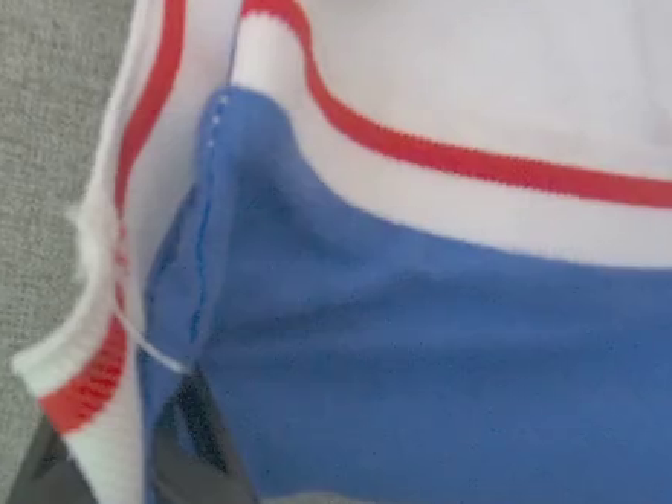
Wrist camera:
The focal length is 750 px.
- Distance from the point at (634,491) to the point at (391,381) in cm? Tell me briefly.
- Best guess: 5.6 cm.
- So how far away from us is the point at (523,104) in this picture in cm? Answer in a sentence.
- It's roughly 13.8 cm from the lens.
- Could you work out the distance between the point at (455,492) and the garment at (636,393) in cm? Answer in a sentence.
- The distance is about 3.8 cm.
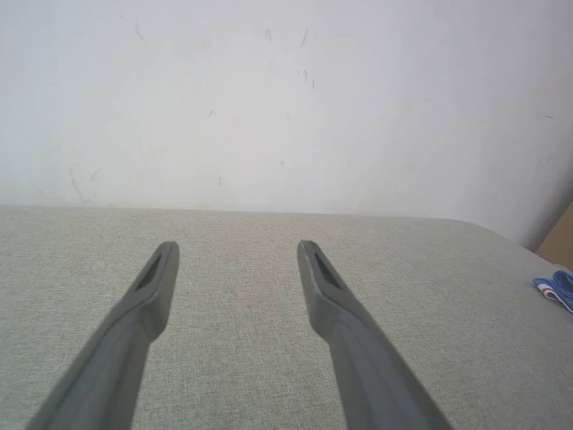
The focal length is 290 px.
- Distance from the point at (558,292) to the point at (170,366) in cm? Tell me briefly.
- Best guess: 44.8 cm.
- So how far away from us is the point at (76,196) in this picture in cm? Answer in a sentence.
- It's roughly 50.4 cm from the lens.
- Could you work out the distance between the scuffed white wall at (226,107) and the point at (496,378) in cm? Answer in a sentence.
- The distance is about 49.2 cm.
